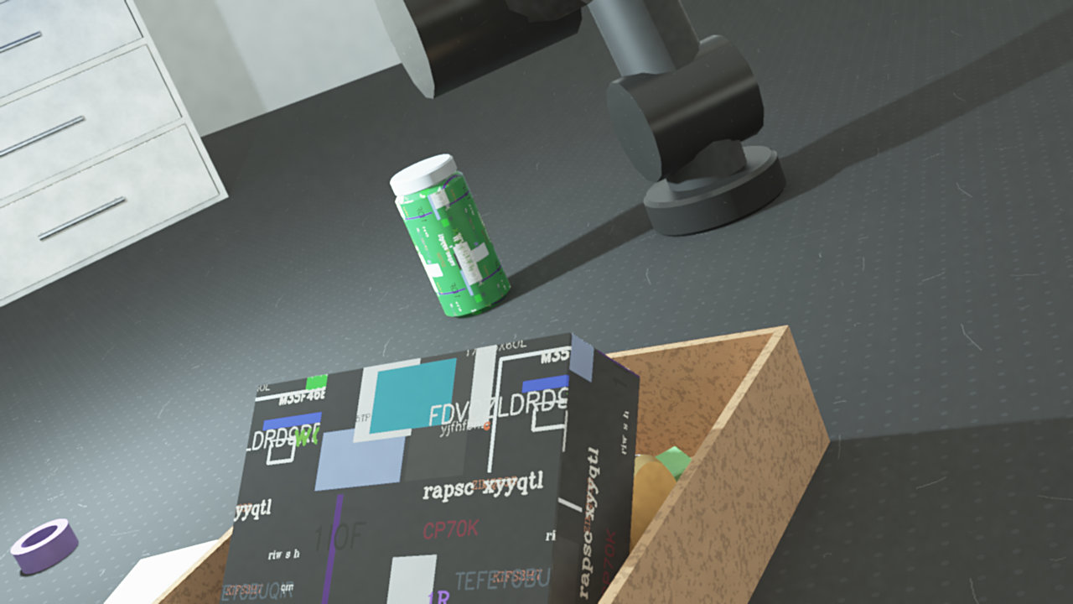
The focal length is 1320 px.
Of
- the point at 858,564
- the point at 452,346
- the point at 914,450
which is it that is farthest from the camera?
the point at 452,346

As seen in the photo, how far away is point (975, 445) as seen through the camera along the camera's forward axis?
683 millimetres

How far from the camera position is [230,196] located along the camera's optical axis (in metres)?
2.50

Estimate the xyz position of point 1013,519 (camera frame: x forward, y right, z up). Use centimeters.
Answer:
(61.2, 22.1, -10.1)

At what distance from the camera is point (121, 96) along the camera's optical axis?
7.864ft

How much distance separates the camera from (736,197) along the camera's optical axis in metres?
1.17

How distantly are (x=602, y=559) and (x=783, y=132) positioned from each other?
2.848 feet

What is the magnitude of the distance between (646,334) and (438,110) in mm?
1555

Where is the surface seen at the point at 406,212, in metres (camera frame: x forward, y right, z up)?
(1.193, -0.117, 0.081)

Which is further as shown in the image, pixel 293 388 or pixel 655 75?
pixel 655 75

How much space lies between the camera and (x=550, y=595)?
1.868 ft

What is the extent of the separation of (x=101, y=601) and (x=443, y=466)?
1.414 ft

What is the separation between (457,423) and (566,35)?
1.106 feet

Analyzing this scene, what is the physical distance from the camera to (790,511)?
27.10 inches

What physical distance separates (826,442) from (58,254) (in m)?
1.94

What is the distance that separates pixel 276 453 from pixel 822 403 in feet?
1.06

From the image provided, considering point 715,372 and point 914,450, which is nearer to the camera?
point 914,450

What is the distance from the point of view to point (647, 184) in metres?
1.41

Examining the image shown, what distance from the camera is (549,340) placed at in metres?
0.62

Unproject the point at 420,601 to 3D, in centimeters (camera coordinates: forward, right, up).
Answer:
(60.9, -5.4, -13.8)

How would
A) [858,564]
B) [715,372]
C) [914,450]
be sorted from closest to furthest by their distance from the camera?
1. [858,564]
2. [914,450]
3. [715,372]

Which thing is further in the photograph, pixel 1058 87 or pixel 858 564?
pixel 1058 87

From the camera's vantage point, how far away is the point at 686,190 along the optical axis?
119.8 centimetres
